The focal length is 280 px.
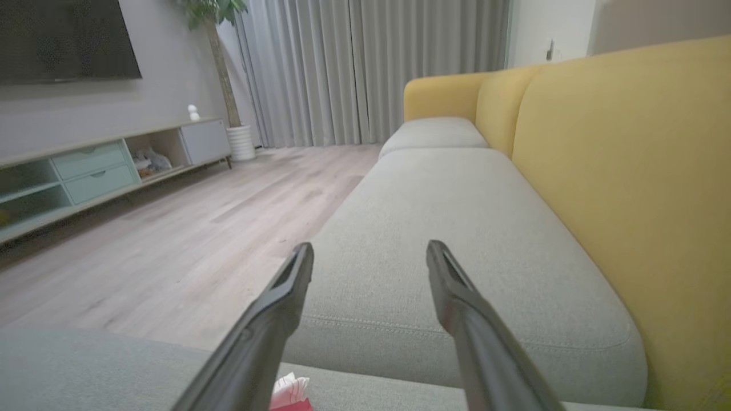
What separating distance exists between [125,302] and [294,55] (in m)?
3.096

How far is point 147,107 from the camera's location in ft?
7.383

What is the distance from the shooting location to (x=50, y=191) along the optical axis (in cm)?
151.8

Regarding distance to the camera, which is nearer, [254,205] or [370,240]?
[370,240]

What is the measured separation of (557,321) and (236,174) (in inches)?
107.53

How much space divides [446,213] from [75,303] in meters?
1.378

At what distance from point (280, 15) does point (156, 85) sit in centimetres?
155.5

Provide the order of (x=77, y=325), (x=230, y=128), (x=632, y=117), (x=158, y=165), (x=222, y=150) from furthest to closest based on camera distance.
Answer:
(x=230, y=128) > (x=222, y=150) > (x=158, y=165) > (x=77, y=325) > (x=632, y=117)

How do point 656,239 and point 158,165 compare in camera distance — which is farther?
point 158,165

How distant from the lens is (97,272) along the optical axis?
1215mm

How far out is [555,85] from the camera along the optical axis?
2.705 ft

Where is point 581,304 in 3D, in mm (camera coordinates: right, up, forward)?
(295, -105, 379)

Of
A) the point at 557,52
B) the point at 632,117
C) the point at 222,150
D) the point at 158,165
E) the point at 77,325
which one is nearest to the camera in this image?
the point at 632,117

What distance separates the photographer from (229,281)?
1.079m

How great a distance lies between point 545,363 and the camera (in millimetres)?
341

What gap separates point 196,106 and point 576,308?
3280mm

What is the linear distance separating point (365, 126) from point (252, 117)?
145.3 cm

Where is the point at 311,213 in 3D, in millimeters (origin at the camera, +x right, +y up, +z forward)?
(-313, 83, 1616)

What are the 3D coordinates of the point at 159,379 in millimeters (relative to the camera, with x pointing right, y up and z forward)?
(-226, -167, 301)

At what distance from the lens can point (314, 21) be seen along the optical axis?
2970 millimetres

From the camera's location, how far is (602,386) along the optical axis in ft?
1.085

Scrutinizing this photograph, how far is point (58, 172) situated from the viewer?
1490mm

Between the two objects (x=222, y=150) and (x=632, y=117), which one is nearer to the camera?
(x=632, y=117)
